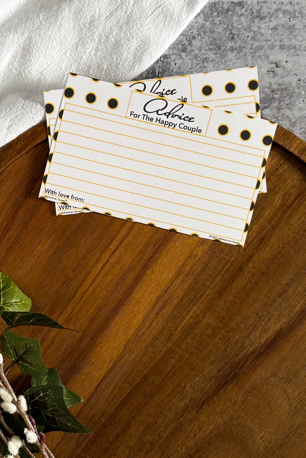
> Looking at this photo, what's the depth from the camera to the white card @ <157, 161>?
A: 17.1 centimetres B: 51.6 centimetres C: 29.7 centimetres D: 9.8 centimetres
C
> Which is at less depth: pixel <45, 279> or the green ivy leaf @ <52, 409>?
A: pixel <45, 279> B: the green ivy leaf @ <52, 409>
B
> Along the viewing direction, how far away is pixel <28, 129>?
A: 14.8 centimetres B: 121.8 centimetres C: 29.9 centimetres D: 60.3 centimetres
C
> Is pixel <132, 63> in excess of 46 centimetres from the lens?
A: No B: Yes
A
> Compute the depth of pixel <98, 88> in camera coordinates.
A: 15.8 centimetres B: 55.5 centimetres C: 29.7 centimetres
C
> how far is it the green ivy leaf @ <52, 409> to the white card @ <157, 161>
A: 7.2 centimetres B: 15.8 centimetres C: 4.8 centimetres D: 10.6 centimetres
B
